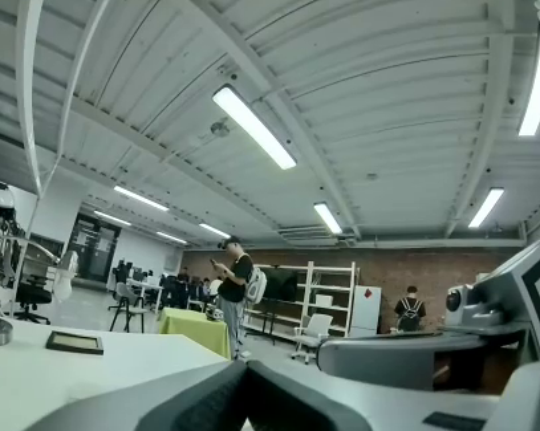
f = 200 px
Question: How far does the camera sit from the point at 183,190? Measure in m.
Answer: 3.95 meters or so.

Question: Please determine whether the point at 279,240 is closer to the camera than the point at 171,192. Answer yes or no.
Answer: no

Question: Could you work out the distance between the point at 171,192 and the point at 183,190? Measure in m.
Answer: Best guess: 0.39 meters.

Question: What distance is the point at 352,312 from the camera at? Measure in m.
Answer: About 3.69 meters.

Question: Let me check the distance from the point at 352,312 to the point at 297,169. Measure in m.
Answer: About 3.00 meters apart.

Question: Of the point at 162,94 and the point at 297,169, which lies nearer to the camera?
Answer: Pretty sure it's the point at 162,94.

